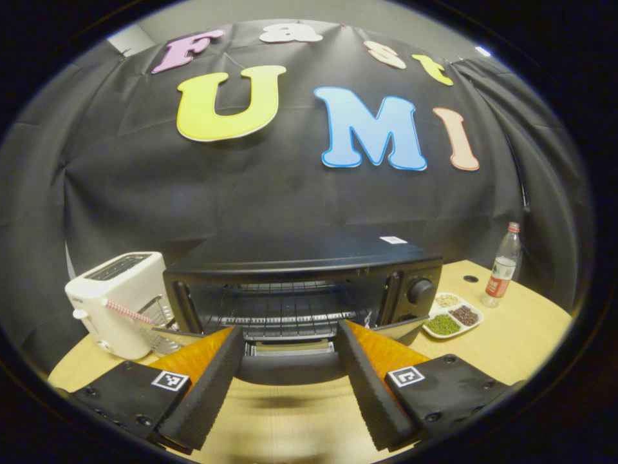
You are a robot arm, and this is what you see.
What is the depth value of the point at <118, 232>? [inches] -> about 17.1 inches
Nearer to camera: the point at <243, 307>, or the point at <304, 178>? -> the point at <243, 307>
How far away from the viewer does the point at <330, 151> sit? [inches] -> about 20.3 inches
